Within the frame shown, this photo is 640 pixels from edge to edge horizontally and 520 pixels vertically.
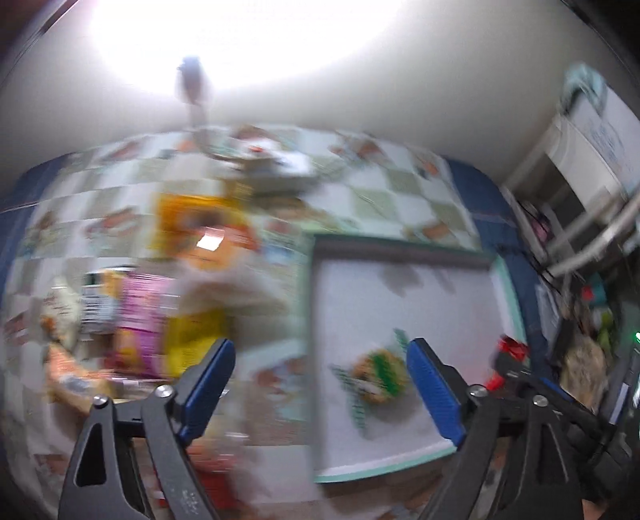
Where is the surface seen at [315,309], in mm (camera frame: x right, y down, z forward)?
(-3, 33, 234)

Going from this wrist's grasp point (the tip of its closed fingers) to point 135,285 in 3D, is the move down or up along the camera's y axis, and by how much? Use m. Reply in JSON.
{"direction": "up", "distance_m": 0.025}

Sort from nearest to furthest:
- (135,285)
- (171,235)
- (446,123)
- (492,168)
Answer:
1. (135,285)
2. (171,235)
3. (446,123)
4. (492,168)

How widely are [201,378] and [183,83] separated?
0.796 feet

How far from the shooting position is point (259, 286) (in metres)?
0.199

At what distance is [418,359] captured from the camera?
3.87 inches

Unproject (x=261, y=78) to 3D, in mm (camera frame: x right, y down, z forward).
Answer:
(-90, -304, 283)

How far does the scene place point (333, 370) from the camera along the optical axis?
0.211 meters

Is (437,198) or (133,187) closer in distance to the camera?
(133,187)

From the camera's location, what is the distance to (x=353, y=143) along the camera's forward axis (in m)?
0.366

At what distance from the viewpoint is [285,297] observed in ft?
0.779

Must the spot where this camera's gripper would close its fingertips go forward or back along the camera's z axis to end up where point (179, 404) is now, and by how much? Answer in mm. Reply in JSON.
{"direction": "back", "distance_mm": 67}

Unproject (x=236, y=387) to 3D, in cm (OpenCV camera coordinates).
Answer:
(-7.2, 9.9, 19.1)

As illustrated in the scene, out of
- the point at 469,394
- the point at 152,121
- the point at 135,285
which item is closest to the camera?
the point at 469,394

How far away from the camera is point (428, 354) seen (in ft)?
0.310

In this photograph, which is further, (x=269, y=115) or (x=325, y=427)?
(x=269, y=115)

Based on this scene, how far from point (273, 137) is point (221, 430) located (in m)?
0.390

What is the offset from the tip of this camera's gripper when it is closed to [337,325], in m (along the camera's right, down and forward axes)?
(0.018, 0.013, 0.101)

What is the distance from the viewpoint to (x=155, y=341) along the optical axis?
6.51 inches

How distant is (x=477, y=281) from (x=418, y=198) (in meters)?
0.153

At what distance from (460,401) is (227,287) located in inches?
6.90

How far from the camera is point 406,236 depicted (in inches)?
11.87

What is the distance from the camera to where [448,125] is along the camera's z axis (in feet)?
1.204

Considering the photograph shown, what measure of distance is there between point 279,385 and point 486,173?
630mm

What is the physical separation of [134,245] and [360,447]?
321 mm

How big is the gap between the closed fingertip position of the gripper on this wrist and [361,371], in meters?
0.088

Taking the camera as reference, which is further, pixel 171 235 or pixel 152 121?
pixel 152 121
